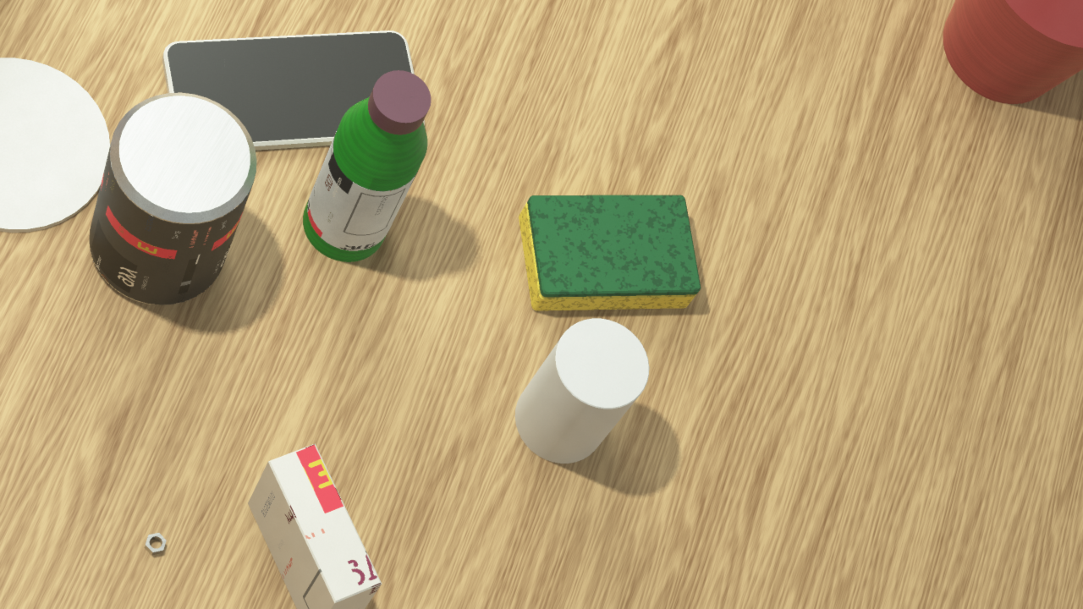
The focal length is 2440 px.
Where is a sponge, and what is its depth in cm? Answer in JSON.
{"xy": [608, 252], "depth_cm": 136.9}
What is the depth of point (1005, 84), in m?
1.491
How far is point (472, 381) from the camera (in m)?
1.343
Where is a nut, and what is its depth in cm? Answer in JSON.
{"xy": [159, 539], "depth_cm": 125.5}
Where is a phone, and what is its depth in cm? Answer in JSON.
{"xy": [286, 79], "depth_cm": 137.9}
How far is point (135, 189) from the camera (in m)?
1.213
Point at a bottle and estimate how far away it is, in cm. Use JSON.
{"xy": [369, 169], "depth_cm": 125.7}
